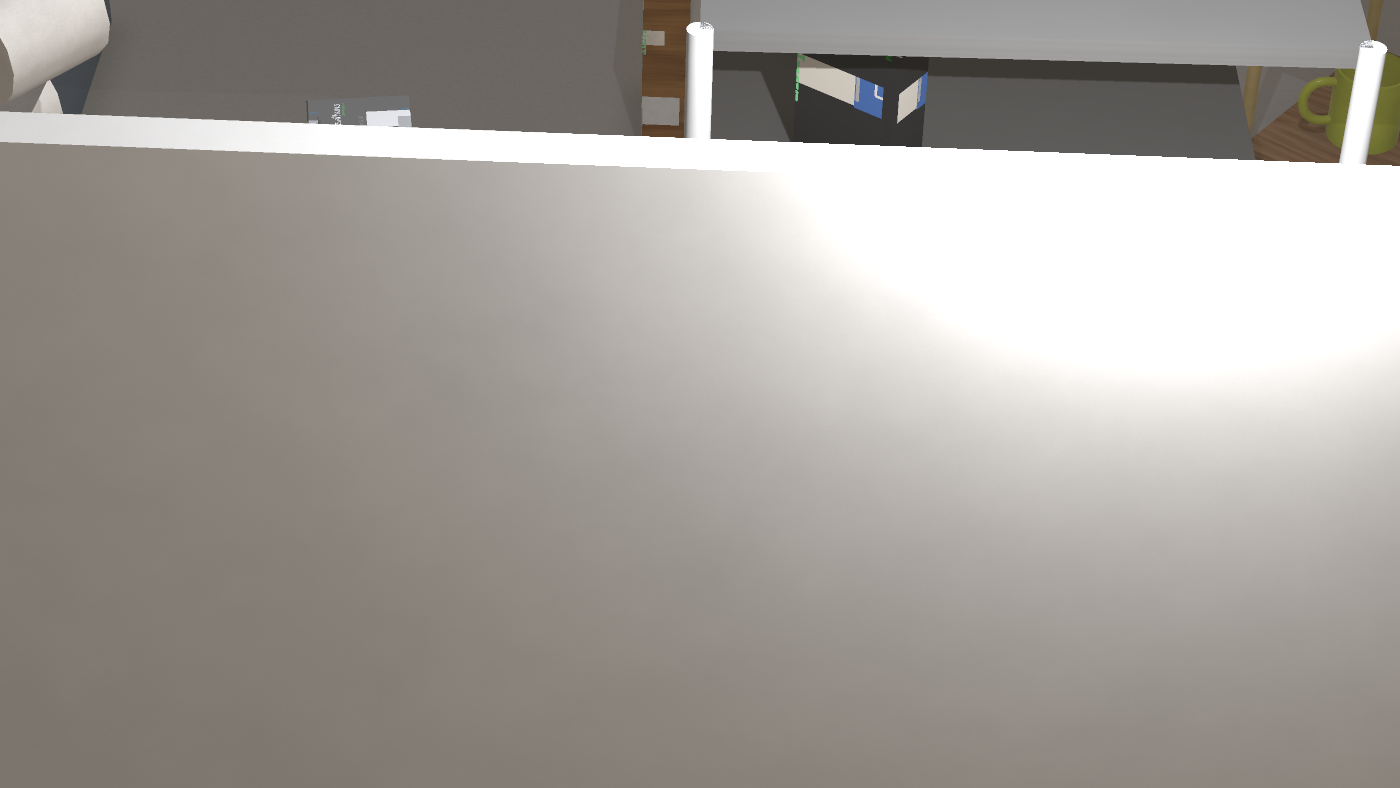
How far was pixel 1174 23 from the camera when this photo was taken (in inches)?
59.49

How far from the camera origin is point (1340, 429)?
1257 millimetres

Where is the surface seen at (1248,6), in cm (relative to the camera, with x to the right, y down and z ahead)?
(25.8, -18.2, 152.4)

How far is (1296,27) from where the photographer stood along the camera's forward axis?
1511 millimetres

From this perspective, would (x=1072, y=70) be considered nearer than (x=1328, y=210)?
No

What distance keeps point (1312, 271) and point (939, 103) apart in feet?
2.133

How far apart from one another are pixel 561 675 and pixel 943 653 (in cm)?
15.9

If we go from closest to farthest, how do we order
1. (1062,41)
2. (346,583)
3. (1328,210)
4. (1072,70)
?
1. (1328,210)
2. (346,583)
3. (1062,41)
4. (1072,70)

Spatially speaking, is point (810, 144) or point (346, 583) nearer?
point (810, 144)

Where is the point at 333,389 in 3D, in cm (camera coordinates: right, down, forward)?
(-14.3, -0.2, 126.2)

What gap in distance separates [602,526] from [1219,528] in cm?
24.6

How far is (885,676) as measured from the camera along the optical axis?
1348mm

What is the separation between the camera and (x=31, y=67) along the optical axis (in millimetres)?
1825

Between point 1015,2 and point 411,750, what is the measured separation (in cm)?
45.3

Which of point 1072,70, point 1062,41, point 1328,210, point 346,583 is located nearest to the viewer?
point 1328,210

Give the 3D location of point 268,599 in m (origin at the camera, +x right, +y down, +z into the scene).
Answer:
(-0.177, 0.084, 1.333)

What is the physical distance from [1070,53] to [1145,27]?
38 mm

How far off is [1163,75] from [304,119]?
169.3 cm

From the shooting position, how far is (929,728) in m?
1.365

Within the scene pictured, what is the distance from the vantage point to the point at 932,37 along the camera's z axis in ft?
4.916

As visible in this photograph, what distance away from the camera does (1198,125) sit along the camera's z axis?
1.832m

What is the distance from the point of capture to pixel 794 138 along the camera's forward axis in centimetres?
180.0

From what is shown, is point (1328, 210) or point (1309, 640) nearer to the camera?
point (1328, 210)
